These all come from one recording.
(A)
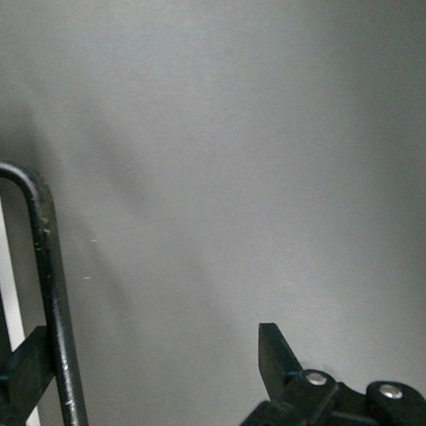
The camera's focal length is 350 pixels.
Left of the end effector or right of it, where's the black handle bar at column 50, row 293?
Left.

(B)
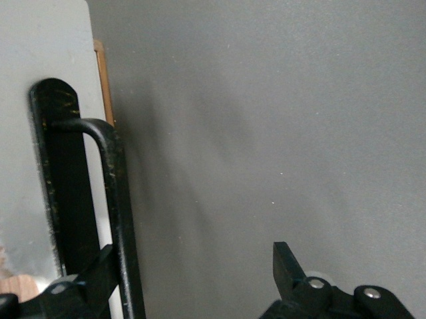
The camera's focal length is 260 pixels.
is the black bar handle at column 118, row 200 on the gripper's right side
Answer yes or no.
No.

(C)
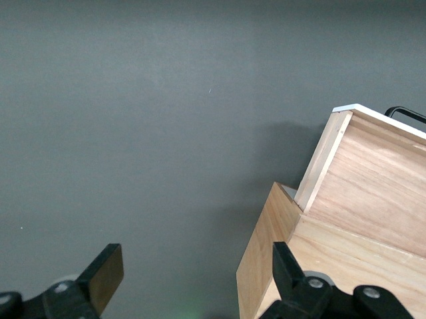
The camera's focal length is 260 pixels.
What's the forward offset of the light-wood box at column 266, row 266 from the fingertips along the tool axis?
Around 28.6 cm.

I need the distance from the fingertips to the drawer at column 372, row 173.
Around 44.0 cm.

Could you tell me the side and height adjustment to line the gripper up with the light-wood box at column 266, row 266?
10.3 cm to the right; 15.2 cm down.

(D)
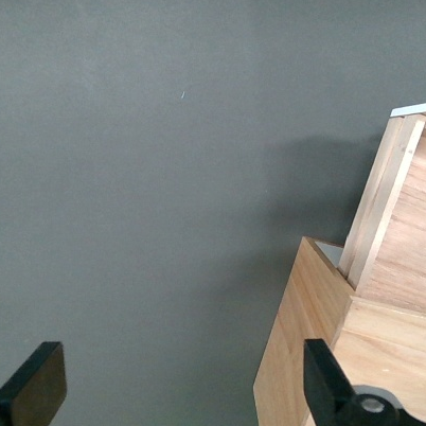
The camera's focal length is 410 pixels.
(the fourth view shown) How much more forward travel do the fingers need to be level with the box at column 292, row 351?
Around 32.9 cm.

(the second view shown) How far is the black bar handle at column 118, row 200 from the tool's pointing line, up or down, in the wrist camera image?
4.7 cm up.

